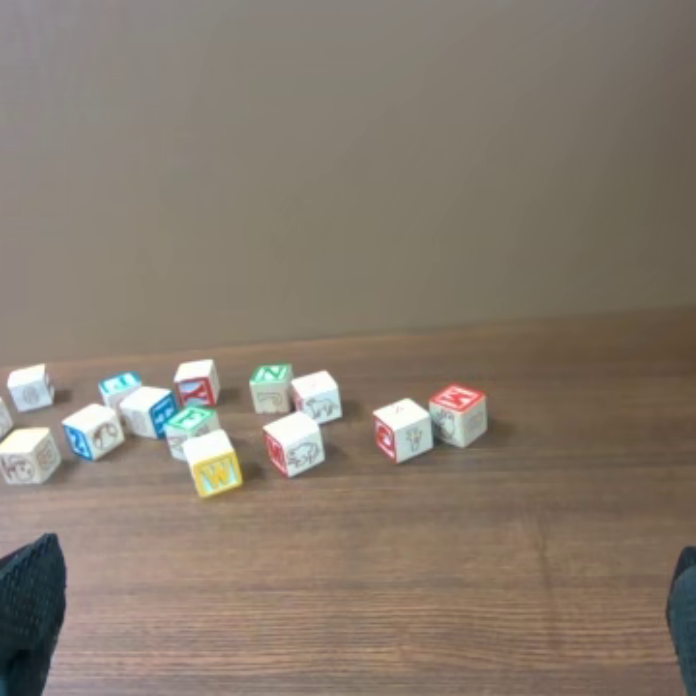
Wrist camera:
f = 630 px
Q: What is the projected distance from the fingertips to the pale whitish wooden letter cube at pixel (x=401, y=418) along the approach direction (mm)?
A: 303 millimeters
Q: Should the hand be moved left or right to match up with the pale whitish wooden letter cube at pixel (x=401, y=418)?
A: right
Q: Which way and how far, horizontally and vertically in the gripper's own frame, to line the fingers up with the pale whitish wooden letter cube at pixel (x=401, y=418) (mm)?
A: 21 millimeters right, then 154 millimeters down
